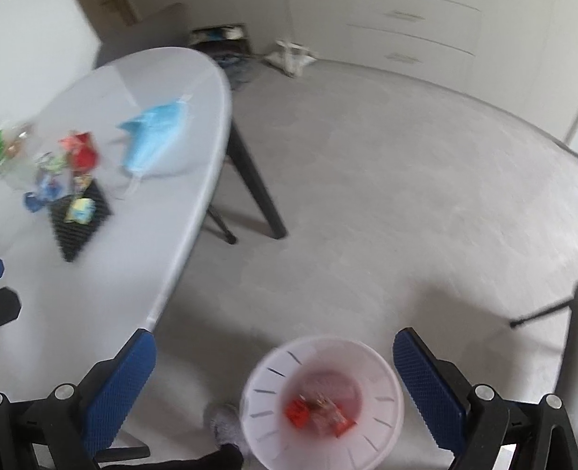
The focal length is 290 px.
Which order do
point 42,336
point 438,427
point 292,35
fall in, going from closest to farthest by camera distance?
point 438,427 < point 42,336 < point 292,35

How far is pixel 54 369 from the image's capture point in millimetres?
242

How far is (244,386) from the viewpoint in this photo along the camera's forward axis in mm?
897

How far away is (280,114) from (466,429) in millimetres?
1704

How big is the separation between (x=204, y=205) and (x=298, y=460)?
1.511 ft

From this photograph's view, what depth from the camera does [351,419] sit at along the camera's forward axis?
54.9cm

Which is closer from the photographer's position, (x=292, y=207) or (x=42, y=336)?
(x=42, y=336)

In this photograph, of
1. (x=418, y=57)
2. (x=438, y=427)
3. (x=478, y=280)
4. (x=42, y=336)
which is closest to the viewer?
(x=438, y=427)

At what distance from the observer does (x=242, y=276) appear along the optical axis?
1.111 m

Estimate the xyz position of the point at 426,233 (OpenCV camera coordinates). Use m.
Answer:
(0.557, -0.011, 1.079)

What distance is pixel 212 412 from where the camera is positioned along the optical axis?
2.819 ft

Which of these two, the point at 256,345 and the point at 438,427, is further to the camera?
the point at 256,345

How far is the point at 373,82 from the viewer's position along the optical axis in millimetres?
1630

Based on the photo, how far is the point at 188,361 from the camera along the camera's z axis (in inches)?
38.11

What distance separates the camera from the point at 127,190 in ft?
1.187

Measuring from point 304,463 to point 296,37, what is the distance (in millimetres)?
2245

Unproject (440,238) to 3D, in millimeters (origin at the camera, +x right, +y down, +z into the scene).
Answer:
(616, 7, 1057)

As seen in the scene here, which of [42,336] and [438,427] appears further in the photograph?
[42,336]

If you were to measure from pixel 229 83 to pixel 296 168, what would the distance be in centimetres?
106.4

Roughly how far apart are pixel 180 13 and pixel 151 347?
1069mm

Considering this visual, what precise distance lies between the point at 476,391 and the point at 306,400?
23.75 inches

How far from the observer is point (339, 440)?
1.652 ft

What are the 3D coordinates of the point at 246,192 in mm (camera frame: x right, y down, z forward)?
(-197, -198, 1320)
